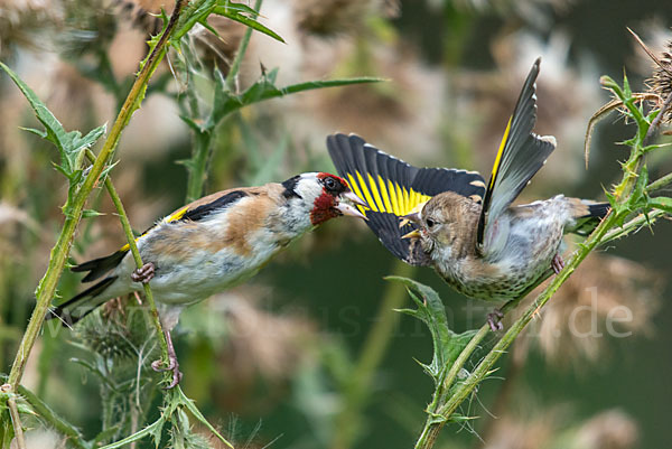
- Please determine whether the spiny thistle leaf at (435, 326) is closer to the camera than the point at (552, 242).
[A] No
[B] Yes
- [B]
- What's the z-distance of the point at (17, 289) from the camera?
[A] 71.0 centimeters
[B] 143.3 centimeters
- [A]
- Which is nearer to us in this shot, the point at (190, 231) or the point at (670, 62)?
[A] the point at (670, 62)
[B] the point at (190, 231)
- [A]
- In this picture, how far from the camera is the green spiny stem at (138, 262)?
[A] 111.5 centimeters
[B] 49.5 centimeters
[C] 74.3 centimeters
[D] 167.3 centimeters
- [B]
